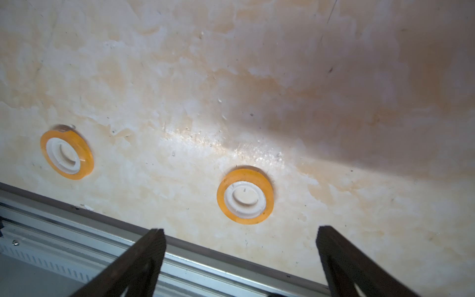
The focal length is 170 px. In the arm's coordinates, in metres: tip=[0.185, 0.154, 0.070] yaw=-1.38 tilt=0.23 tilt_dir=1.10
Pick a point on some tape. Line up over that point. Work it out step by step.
Tape: pixel (248, 207)
Where the gripper would land: (251, 183)
Offset right in the image: about -0.003 m
Offset up in the image: about -0.030 m
Image right, in the arm's axes = (cos(yaw), sin(yaw)) = (cos(-1.38), sin(-1.38)) = (0.190, -0.982)
Image up, in the arm's axes = (-sin(yaw), cos(yaw)) = (0.982, 0.190)
Move = offset right * image right + offset up * image up = -0.003 * (0.190, -0.982) + (-0.030) * (0.982, 0.190) = (-0.030, -0.003) m
New position = tip + move = (0.185, 0.154) + (-0.030, -0.003) = (0.155, 0.151) m
Distance to move = sqrt((-0.030)^2 + (-0.003)^2) = 0.030 m
Lined up before moving (within 0.02 m)? 0.030 >= 0.02, so no
